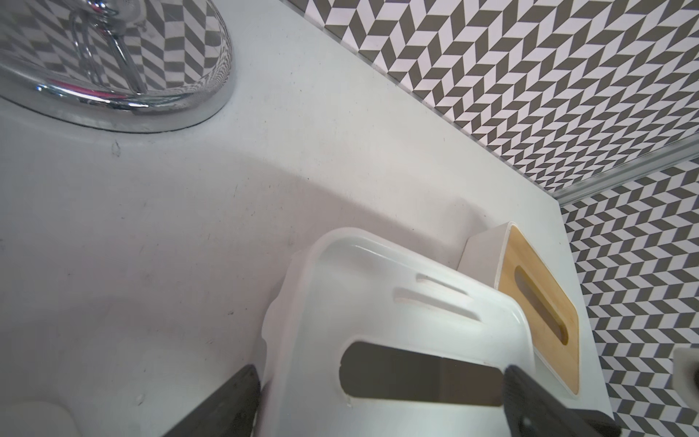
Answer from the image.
### How far does the spot at pixel (590,263) lie from the point of view of this shot in cm? Just the number.
60

### Estimate the camera's range to the spot at pixel (282,353). Answer in cm. Just the number.
10

### Find the distance between the spot at pixel (497,382) and the camera. Answer in cm. Just the number.
17

### How far does the camera sit from the spot at pixel (606,199) in cm? Just the number.
59

